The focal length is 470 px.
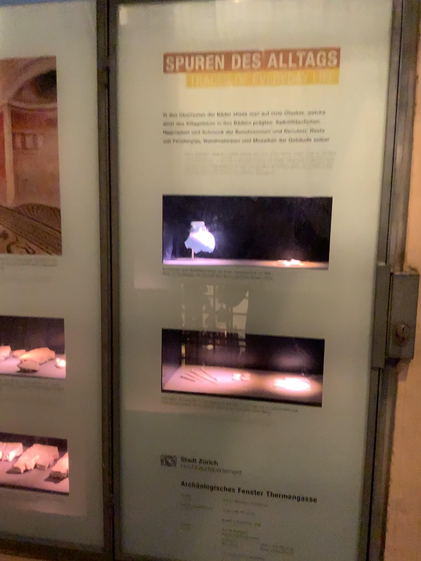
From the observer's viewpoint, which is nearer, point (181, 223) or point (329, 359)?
point (329, 359)

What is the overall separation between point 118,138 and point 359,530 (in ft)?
3.32

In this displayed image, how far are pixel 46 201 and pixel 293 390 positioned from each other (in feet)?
2.39

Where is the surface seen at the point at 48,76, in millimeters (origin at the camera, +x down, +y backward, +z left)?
(-444, -1051, 363)

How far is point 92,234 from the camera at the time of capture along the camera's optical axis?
108 cm

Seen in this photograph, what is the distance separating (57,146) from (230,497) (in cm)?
90

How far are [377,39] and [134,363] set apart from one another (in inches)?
33.7

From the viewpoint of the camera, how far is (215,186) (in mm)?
1004

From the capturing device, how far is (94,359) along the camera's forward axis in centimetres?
112

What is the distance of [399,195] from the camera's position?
0.95m

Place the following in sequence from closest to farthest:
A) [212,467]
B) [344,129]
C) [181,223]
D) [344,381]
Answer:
[344,129] < [344,381] < [212,467] < [181,223]

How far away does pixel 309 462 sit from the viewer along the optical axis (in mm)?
1042

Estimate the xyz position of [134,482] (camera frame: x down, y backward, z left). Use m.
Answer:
(0.50, -1.12, 0.18)

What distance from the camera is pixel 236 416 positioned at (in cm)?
106

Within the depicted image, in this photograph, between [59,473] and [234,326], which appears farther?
[59,473]

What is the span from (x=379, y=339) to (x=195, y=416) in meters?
0.44

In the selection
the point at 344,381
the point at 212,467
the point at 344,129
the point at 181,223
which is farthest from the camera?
the point at 181,223

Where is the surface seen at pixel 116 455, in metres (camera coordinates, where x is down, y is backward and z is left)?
(0.43, -1.12, 0.22)

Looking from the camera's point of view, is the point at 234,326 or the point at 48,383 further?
the point at 48,383

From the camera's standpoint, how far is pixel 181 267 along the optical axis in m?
1.03

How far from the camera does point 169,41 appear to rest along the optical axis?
0.98 metres

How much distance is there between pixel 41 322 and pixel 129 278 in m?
0.43

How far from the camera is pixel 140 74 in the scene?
100cm
